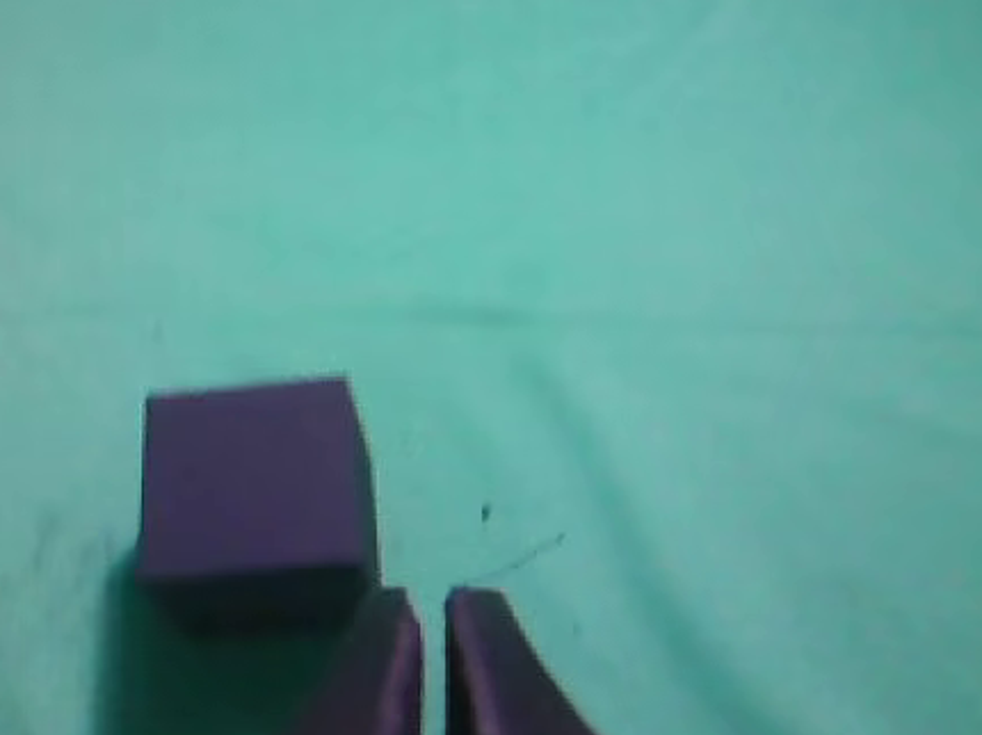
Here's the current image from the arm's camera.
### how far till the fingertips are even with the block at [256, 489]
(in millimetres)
155 millimetres

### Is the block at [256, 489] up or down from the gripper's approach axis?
down

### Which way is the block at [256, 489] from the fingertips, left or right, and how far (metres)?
left 0.041 metres

